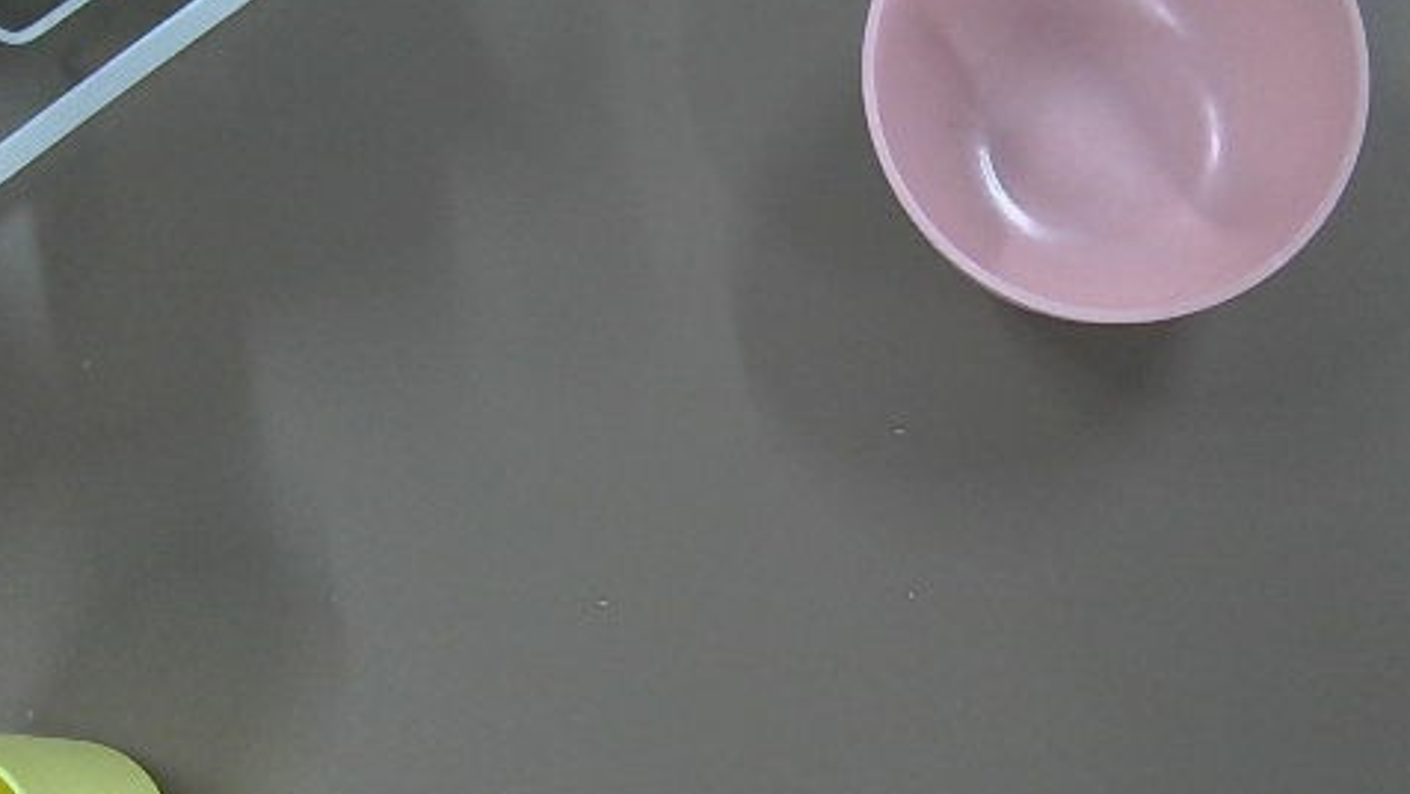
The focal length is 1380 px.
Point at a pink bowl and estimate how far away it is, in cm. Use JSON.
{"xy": [1118, 84], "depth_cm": 41.3}
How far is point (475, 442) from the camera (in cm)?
40.5
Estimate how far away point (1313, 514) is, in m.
0.408
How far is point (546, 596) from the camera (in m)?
0.402
